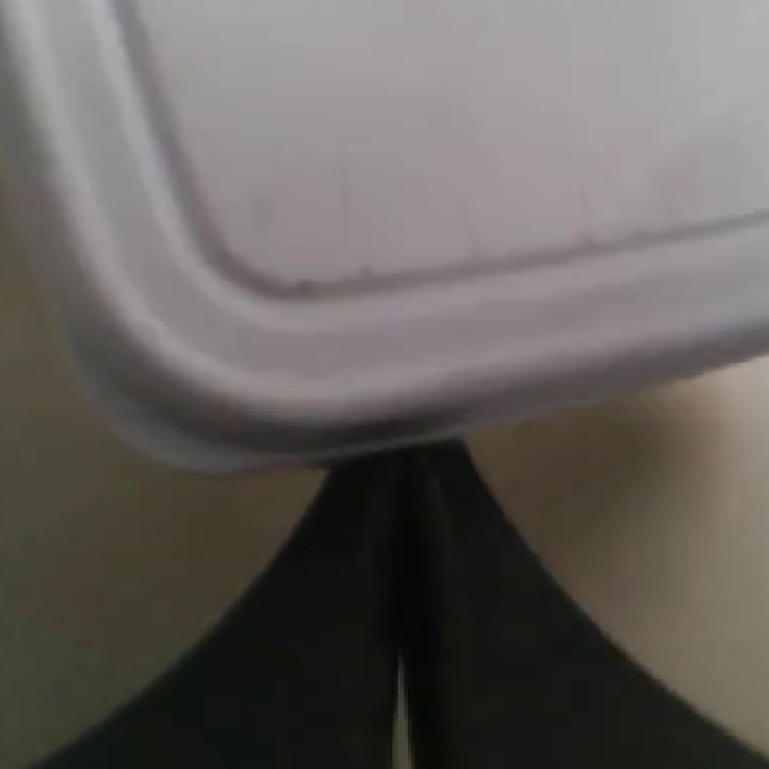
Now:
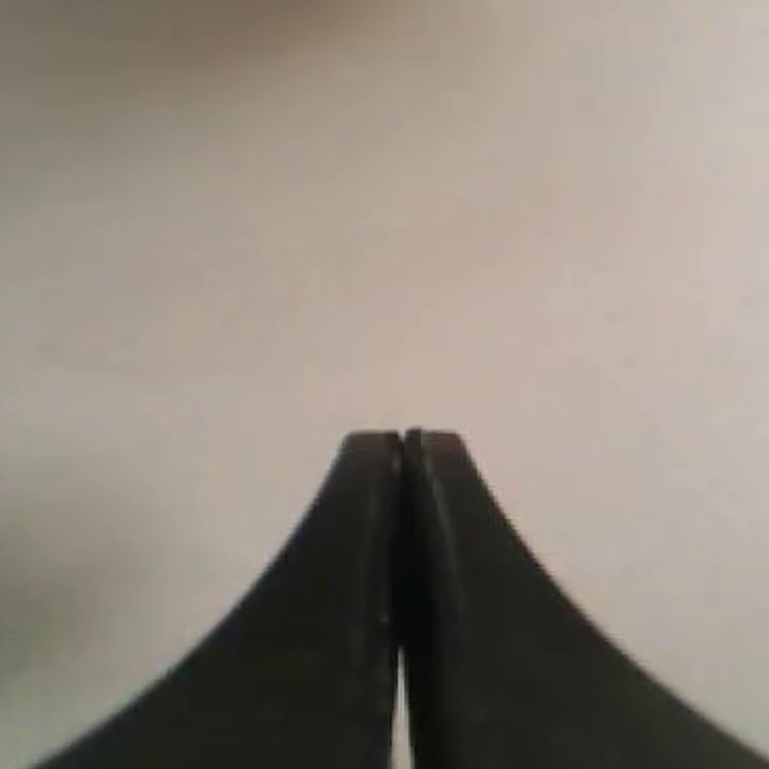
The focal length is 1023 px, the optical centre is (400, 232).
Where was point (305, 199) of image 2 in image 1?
out of view
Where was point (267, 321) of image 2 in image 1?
out of view
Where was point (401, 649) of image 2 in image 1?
on the gripper
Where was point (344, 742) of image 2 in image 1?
on the gripper
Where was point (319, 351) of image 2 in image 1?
out of view
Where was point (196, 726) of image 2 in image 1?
on the gripper
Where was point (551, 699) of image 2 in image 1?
on the gripper
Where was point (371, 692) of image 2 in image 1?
on the gripper
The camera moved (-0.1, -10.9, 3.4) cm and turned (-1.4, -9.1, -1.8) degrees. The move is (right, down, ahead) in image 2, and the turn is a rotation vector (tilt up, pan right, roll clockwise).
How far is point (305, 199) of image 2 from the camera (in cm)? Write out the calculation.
In image 1: out of view, so can't triangulate
Depth ≈ 15.7 cm
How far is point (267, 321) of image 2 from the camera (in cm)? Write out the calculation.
In image 1: out of view, so can't triangulate
Depth ≈ 15.2 cm
